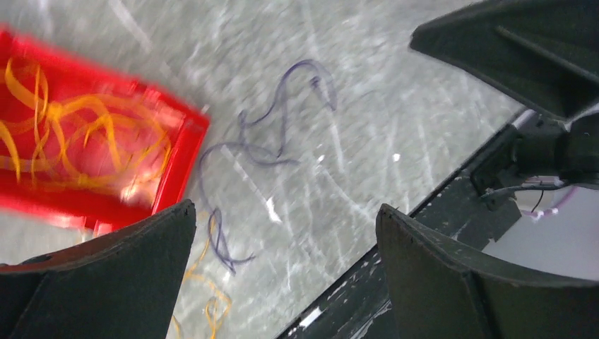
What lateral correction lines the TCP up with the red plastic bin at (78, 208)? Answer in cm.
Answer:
Left by 16.8 cm
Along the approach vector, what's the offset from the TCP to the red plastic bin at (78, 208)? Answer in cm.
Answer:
Roughly 4.5 cm
